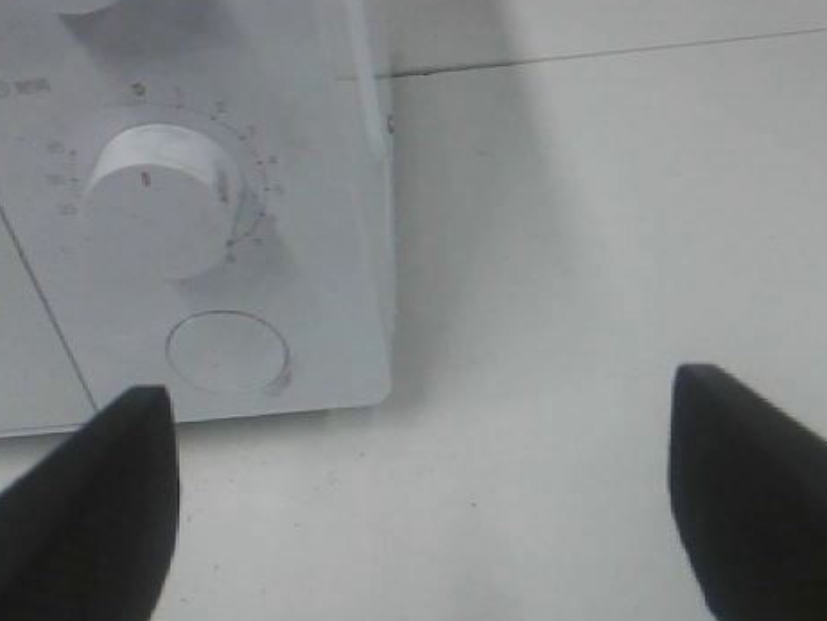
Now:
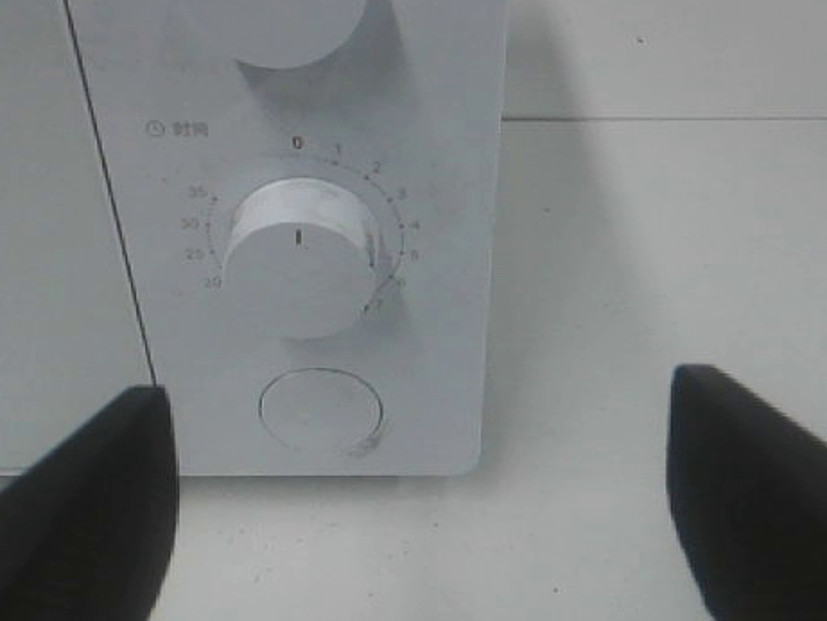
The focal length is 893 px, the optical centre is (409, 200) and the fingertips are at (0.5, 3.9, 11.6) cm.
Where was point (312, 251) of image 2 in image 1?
[162, 192]
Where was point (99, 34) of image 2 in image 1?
out of view
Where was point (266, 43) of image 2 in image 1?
out of view
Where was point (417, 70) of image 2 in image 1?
[233, 7]
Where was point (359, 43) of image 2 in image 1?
out of view
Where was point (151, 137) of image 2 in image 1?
out of view
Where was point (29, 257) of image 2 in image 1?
out of view
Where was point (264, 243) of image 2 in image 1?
[114, 187]
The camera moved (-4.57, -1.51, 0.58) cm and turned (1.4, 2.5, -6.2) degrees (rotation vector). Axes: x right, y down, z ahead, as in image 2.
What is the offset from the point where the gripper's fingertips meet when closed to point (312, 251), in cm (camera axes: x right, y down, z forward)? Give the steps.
Same point in image 1: (162, 192)
Lens distortion: small
Without the rotation = (162, 192) rotated by (-1.4, -2.5, 6.2) degrees = (121, 185)
Disparity in x = 121 − 312 = -191 px
Pixels from centre = 121 − 409 = -288 px
Depth = (focal length × move right − pixels from centre × move ahead) / disparity = (893 × (-4.57) − (-288) × 0.58) / (-191) = (-4081.01 − (-167.04)) / (-191) = -3913.97 / (-191) = 20.5 cm
Right of the camera = (x − centre x) × depth / focal length = (312 − 409) × 20.5 / 893 = -2.2 cm
Down from the camera = (y − centre y) × depth / focal length = (251 − 200) × 20.5 / 893 = 1.2 cm
From the fingertips = (right, down, depth) − fingertips = (-2.2, 1.2, 20.5) − (0.5, 3.9, 11.6) = (-2.7, -2.7, 8.9) cm
Between the fingers? no
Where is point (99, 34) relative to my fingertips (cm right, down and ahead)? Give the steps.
Same point in image 1: out of view, so can't triangulate
Depth by eye ≈ 19.3 cm
Right of the camera = (x − centre x) × depth / focal length = (99 − 409) × 19.3 / 893 = -6.7 cm
Down from the camera = (y − centre y) × depth / focal length = (34 − 200) × 19.3 / 893 = -3.6 cm
From the fingertips = (right, down, depth) − fingertips = (-6.7, -3.6, 19.3) − (0.5, 3.9, 11.6) = (-7.2, -7.5, 7.7) cm
Between the fingers? no
